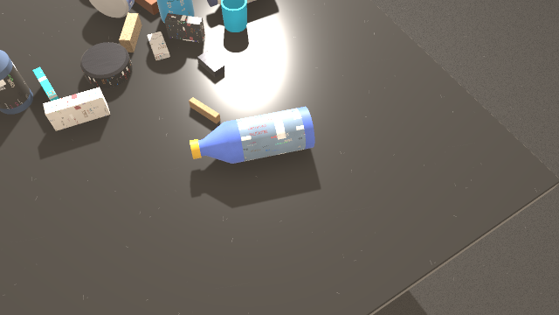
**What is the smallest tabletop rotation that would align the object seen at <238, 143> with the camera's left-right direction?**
Around 14 deg.

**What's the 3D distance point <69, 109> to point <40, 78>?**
Around 4 in.

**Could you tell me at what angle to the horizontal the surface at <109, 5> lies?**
Around 90 deg.

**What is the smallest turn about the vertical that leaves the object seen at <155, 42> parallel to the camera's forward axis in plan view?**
Around 23 deg.

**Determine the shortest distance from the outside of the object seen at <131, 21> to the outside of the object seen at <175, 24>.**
Around 2 in.

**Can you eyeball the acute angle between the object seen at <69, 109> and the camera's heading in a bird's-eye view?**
Around 66 deg.

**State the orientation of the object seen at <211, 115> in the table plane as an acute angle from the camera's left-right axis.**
Around 36 deg.

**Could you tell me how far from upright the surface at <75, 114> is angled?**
Around 0 deg.

